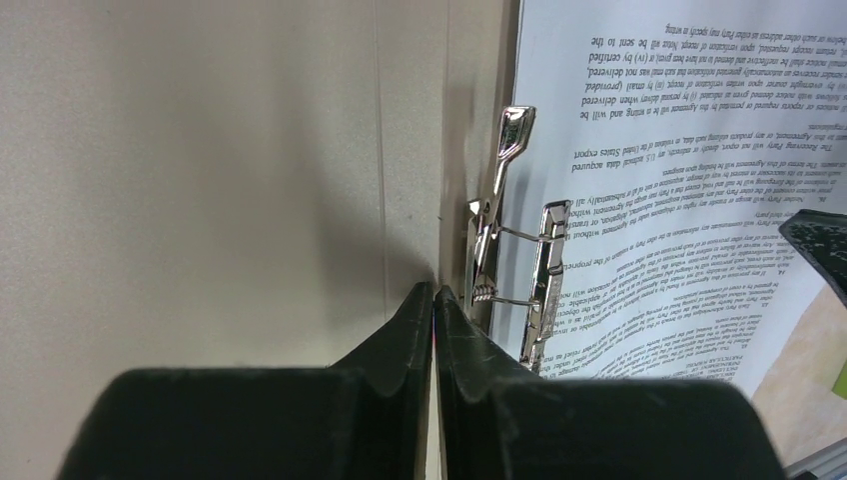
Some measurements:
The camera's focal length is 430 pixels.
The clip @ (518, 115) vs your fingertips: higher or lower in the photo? The clip @ (518, 115) is higher in the photo.
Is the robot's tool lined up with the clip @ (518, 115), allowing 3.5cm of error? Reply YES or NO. NO
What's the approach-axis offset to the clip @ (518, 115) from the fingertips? In the gripper's forward direction, the gap from the tips to the clip @ (518, 115) measures 2.6cm.
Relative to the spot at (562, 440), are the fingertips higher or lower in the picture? In the picture, the fingertips appear higher than the spot at (562, 440).
